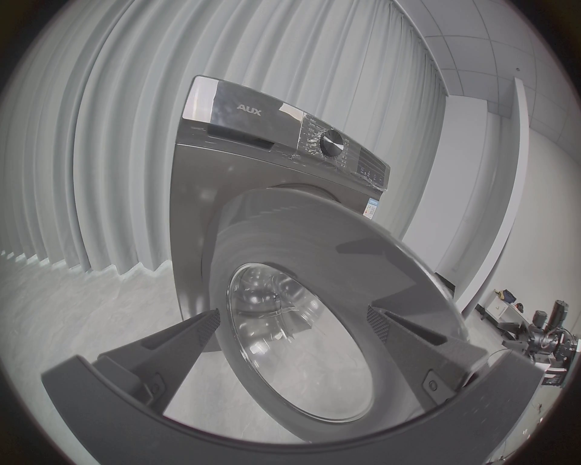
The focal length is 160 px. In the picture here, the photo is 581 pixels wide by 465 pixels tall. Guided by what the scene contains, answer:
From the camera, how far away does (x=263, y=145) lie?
10.52 inches

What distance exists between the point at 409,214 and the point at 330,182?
7.609 ft

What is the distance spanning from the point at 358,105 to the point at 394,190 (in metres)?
1.02

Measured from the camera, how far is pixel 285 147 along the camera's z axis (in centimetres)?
28.1

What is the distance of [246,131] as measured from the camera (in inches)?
9.27

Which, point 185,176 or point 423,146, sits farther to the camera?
point 423,146

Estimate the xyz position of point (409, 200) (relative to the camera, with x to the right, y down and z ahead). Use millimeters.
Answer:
(1603, -423, 1764)

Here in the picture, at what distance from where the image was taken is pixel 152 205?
0.62 meters

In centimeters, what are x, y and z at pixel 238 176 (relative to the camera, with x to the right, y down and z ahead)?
(-9.4, -10.4, 27.7)

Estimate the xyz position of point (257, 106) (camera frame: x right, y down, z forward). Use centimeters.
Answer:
(-5.6, -22.2, 22.9)

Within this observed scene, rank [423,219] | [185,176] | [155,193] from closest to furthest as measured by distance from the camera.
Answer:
[185,176]
[155,193]
[423,219]

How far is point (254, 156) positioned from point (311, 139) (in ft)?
0.41

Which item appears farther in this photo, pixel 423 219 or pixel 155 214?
pixel 423 219

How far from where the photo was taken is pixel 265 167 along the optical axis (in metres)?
0.29

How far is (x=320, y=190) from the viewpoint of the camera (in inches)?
14.71

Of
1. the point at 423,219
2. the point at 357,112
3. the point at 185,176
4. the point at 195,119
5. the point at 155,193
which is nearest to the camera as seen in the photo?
the point at 195,119

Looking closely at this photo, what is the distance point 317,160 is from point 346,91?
2.962 feet

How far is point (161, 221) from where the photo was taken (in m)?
0.69

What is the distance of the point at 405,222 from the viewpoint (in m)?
2.01

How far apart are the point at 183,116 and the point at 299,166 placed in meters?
0.23

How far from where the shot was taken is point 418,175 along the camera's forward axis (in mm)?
1625

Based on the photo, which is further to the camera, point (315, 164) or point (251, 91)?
point (315, 164)

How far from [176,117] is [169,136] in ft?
0.30
